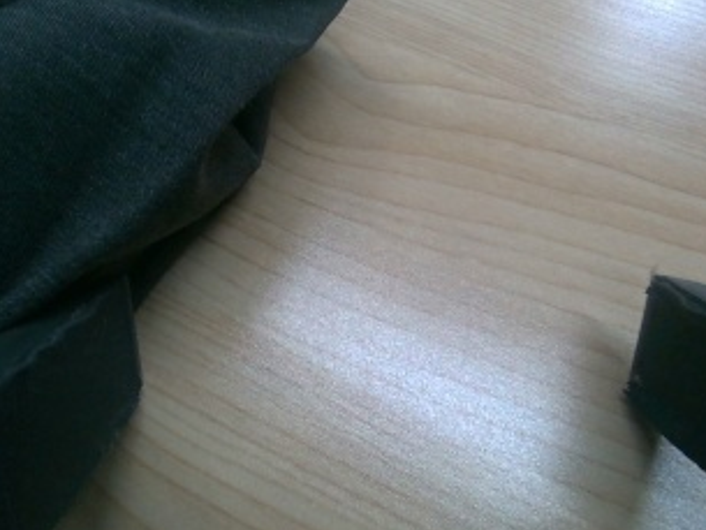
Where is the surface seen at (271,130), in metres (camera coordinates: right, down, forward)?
(-0.021, -0.034, 0.128)

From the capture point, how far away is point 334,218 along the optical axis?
117 millimetres

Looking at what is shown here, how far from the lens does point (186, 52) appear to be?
0.259ft

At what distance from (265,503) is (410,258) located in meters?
0.058

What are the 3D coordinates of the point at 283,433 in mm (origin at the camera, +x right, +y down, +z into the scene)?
(-13, 32, 96)

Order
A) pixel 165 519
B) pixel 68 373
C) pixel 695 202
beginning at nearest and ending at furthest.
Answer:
pixel 68 373
pixel 165 519
pixel 695 202

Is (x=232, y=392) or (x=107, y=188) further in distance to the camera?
(x=232, y=392)

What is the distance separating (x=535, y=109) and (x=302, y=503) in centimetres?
10.9

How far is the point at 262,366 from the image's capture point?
10.2 centimetres

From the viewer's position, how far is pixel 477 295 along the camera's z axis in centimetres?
10.9

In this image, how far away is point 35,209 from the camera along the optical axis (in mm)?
70

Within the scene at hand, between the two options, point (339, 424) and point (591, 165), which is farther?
point (591, 165)

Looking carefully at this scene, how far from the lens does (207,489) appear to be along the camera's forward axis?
0.091m

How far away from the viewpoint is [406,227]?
0.381 feet

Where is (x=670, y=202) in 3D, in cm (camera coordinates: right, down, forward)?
(7.5, -1.5, 12.1)

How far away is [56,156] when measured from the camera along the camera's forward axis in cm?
7.0

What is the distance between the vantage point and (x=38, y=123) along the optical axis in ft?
0.222

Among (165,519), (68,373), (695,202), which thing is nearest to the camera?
(68,373)

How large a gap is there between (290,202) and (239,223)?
0.013m

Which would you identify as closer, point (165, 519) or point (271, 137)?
point (165, 519)

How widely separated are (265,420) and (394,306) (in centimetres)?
3.5

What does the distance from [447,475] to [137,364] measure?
0.060 meters

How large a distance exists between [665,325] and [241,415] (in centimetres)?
7.5
